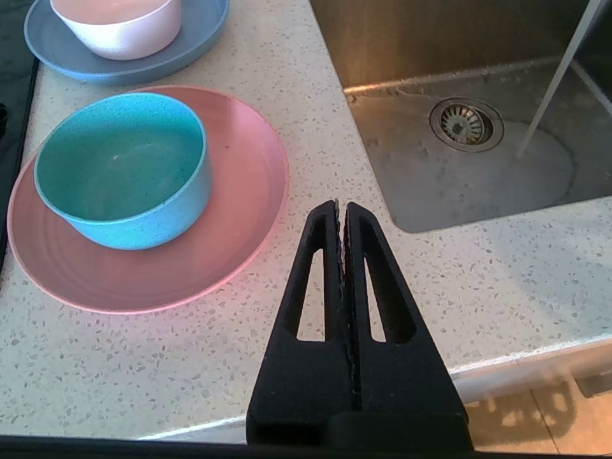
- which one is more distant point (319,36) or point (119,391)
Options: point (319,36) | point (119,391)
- point (319,36)
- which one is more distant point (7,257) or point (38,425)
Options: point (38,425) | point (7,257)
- point (7,257)
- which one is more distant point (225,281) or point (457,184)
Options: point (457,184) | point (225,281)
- point (457,184)
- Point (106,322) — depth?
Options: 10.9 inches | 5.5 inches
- 10.9 inches
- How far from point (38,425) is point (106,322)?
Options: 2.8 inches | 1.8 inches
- 2.8 inches
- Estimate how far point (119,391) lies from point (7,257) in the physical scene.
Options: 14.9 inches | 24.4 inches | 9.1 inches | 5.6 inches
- 5.6 inches
